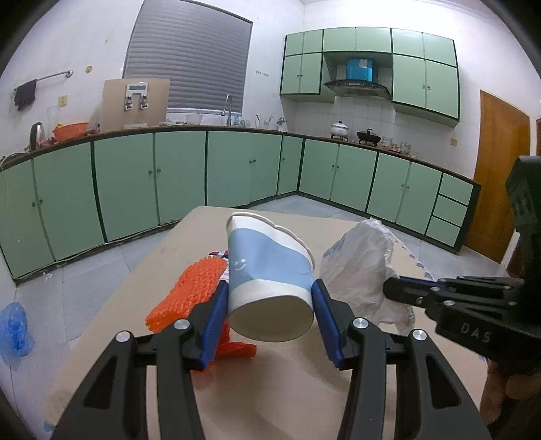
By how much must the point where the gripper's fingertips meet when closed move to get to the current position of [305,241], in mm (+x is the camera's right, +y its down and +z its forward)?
(74, -11, 306)

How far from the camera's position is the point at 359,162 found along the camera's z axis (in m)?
2.005

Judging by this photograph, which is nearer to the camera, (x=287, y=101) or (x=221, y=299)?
(x=221, y=299)

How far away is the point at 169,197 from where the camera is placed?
1393mm

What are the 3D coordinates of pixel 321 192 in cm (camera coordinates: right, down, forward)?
(61.0, -45.5, 242.7)

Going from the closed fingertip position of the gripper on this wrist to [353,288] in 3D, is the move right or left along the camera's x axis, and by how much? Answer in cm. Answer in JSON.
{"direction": "right", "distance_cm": 7.1}

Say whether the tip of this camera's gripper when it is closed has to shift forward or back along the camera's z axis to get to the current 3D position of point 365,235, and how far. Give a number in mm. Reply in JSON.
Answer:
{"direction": "forward", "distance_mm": 29}

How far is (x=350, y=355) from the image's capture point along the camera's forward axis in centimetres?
6.2

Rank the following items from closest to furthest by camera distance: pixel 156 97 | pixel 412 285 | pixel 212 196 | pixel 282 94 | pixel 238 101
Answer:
1. pixel 412 285
2. pixel 156 97
3. pixel 212 196
4. pixel 238 101
5. pixel 282 94

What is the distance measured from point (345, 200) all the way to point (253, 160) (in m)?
1.130

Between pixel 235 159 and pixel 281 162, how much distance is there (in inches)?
25.76

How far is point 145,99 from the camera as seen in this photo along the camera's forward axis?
109.1 centimetres

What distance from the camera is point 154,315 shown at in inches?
6.25

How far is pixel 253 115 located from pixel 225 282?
8.594 ft

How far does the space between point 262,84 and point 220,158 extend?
4.676 feet

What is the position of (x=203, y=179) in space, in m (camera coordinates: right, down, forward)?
(-0.537, -0.406, 1.563)

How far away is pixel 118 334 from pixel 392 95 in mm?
2503

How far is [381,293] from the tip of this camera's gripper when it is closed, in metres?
0.093

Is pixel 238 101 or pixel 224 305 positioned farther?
pixel 238 101

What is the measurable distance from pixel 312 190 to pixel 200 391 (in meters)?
2.514

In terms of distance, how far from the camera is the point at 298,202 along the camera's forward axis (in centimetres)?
235.7

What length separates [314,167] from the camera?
2.381m

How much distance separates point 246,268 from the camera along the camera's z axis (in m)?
0.109

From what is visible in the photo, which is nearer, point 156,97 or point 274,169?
point 156,97

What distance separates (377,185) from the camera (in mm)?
1945

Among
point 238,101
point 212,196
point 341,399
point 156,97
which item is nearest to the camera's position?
point 341,399

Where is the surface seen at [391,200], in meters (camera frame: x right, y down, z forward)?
(1.259, -0.311, 1.882)
